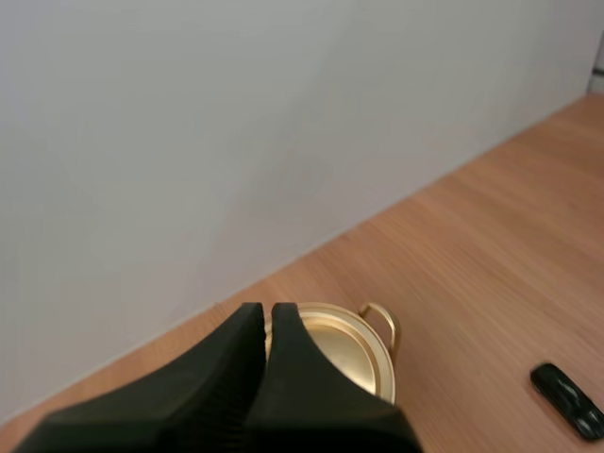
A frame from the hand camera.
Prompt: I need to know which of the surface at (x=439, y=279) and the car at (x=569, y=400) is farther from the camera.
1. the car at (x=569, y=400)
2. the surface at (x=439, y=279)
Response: 2

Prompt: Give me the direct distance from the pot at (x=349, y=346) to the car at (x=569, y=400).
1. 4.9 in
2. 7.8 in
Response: 2

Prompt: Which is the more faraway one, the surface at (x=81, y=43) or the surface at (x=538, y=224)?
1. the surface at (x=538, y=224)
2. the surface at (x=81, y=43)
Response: 1

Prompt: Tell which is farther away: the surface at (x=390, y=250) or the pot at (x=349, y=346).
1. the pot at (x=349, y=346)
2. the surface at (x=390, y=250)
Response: 2

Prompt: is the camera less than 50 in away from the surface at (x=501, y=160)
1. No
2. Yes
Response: 2

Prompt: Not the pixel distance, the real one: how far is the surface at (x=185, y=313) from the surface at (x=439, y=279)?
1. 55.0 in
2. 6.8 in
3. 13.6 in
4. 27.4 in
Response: 3

